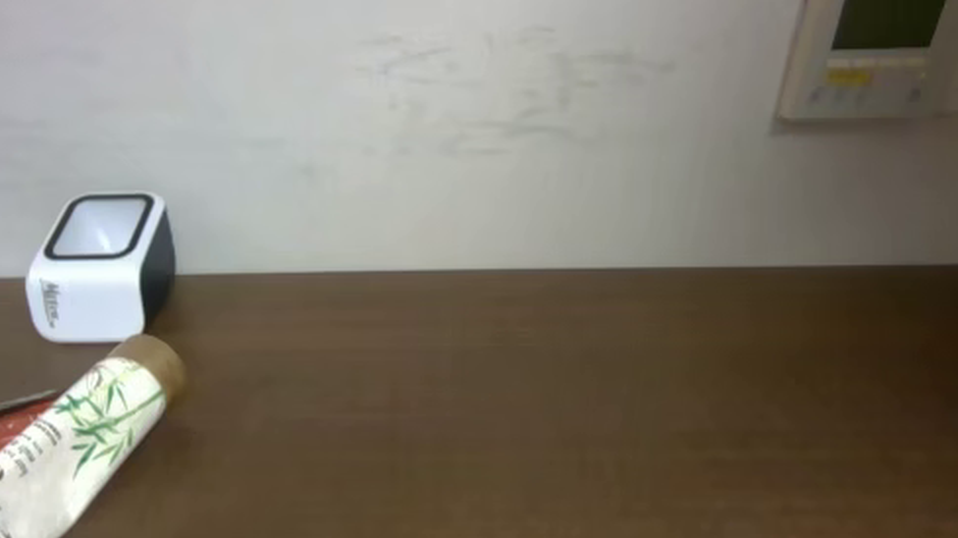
Does the white barcode scanner at pixel (101,269) have a width smaller than 3 inches?
no

hey, quick one: which side does the white barcode scanner at pixel (101,269) need to scoot toward to be centred horizontally in the picture?
right

